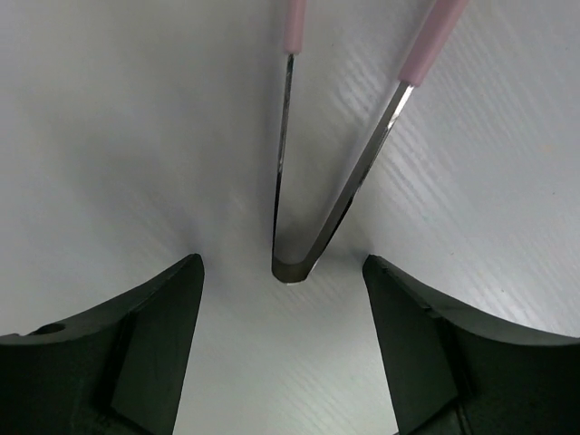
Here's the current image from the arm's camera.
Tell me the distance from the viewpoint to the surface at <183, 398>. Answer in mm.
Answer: Its depth is about 181 mm.
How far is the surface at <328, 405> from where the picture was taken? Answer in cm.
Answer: It's about 18.0 cm away.
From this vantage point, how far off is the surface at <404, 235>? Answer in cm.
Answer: Looks like 14.6 cm.
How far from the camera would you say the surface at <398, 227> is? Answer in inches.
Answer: Around 5.7 in.
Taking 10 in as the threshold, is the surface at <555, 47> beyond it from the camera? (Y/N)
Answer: N.
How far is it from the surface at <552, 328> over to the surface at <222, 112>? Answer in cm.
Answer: My estimate is 17.4 cm.
